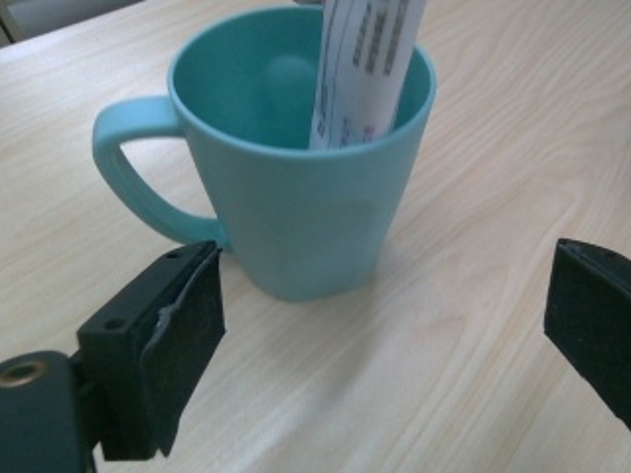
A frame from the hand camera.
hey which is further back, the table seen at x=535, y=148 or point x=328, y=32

table seen at x=535, y=148

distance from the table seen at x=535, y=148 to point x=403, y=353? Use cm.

17.2

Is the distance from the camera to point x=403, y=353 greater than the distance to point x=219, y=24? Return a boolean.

true

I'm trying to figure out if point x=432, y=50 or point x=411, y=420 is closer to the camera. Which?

point x=411, y=420

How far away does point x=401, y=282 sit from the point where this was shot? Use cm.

21.1

